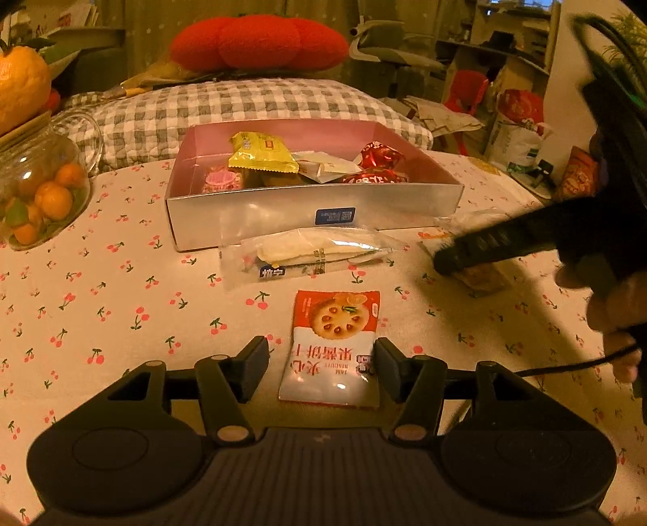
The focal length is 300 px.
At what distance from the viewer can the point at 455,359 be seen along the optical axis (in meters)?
0.166

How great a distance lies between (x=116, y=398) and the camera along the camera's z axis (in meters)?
0.066

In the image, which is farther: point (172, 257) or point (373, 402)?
point (172, 257)

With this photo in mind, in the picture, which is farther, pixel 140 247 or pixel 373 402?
pixel 140 247

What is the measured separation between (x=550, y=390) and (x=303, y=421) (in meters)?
0.164

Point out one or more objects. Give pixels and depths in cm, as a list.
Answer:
- biscuit packet [334, 344]: 15.5 cm

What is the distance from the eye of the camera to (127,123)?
0.991 feet

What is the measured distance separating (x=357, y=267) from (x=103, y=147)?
0.360m

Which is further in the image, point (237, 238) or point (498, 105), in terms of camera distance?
point (498, 105)

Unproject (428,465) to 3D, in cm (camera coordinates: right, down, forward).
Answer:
(2.1, 3.7, 4.8)

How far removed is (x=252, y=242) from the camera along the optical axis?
0.211 m

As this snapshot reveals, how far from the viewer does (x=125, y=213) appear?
0.253m

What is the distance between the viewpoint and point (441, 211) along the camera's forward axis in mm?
261

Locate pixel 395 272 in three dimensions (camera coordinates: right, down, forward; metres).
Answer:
(0.056, -0.002, 0.220)

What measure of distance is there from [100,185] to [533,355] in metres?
0.474

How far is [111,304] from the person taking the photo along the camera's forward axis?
0.574 feet

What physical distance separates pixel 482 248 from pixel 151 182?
336 mm

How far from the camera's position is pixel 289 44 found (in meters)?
0.401
